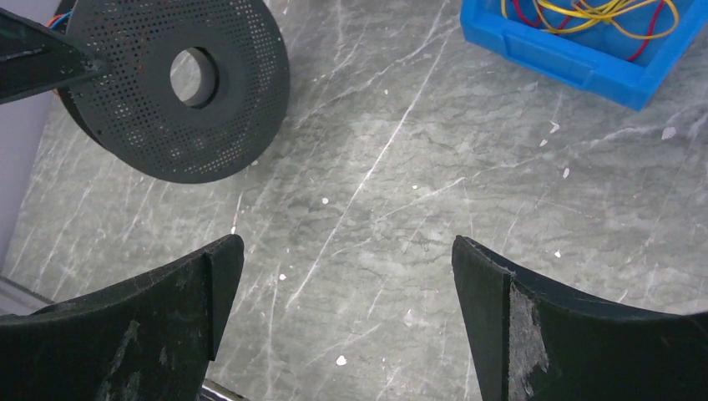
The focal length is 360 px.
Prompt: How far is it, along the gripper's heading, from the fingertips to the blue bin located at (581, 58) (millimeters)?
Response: 161 millimeters.

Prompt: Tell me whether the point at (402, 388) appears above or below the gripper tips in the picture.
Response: Below.

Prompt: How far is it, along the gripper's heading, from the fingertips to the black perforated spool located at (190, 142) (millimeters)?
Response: 176 millimeters.

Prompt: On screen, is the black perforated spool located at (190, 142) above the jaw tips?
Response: Yes.

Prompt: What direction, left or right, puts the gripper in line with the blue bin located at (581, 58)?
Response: Right.

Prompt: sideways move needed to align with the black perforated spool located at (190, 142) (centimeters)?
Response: Left 15.5 centimeters.

